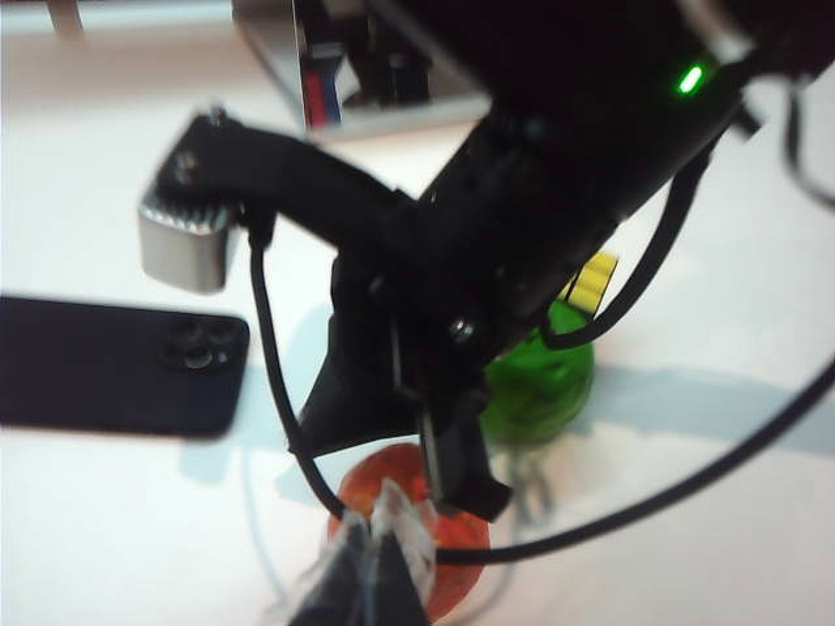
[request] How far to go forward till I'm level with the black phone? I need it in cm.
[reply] 20.4 cm.
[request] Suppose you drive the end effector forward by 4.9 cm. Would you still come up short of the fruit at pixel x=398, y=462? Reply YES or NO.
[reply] YES.
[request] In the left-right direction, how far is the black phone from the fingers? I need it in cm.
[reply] 17.2 cm to the left.
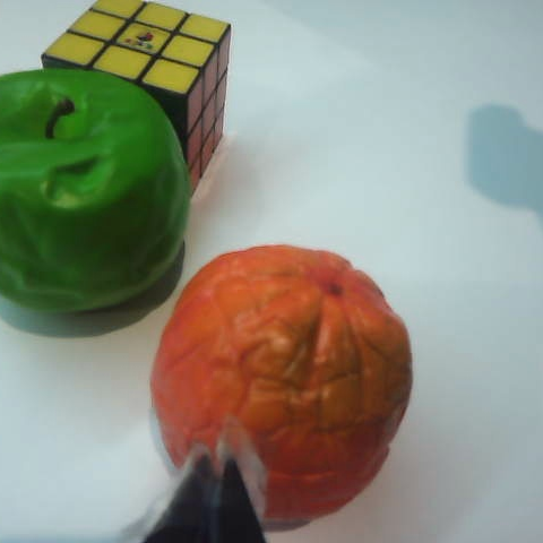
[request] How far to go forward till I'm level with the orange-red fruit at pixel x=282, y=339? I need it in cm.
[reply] 2.8 cm.
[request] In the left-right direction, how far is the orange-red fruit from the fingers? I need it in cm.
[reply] 1.3 cm to the right.
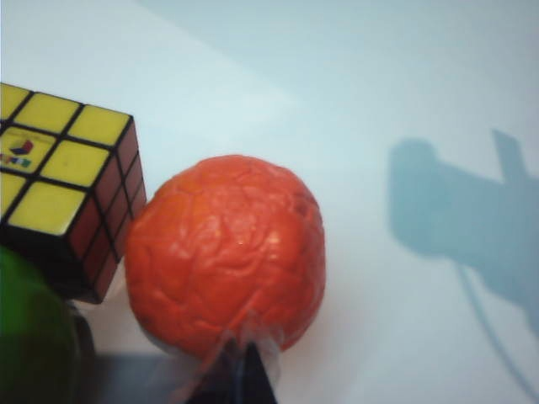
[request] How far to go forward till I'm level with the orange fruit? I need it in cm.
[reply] 2.6 cm.
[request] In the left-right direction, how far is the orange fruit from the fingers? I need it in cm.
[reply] 0.6 cm to the left.
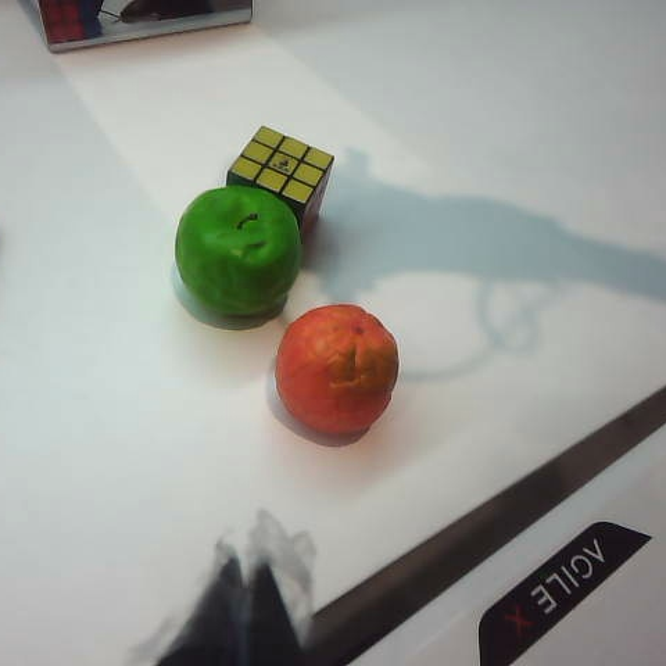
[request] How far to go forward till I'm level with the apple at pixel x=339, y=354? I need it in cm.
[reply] 22.4 cm.
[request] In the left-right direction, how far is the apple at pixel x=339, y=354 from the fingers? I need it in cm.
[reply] 2.5 cm to the right.
